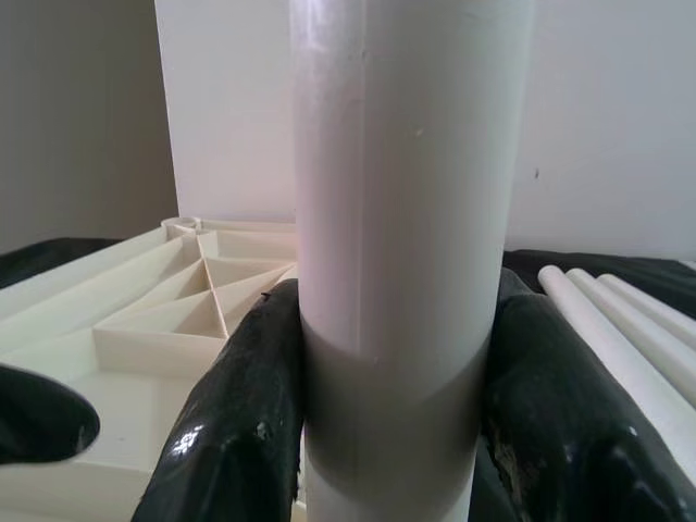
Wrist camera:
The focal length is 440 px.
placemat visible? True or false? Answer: false
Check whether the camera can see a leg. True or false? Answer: true
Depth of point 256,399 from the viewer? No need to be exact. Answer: roughly 0.06 m
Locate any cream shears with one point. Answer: This photo doesn't show any cream shears.
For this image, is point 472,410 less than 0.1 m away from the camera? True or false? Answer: true
